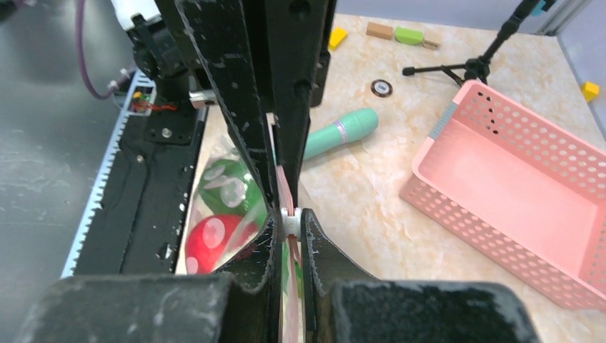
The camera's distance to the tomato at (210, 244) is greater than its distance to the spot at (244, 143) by 0.13 m.
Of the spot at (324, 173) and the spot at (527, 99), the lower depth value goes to the spot at (324, 173).
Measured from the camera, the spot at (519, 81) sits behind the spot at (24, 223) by 0.21 m.
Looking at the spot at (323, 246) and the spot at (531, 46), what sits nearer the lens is the spot at (323, 246).
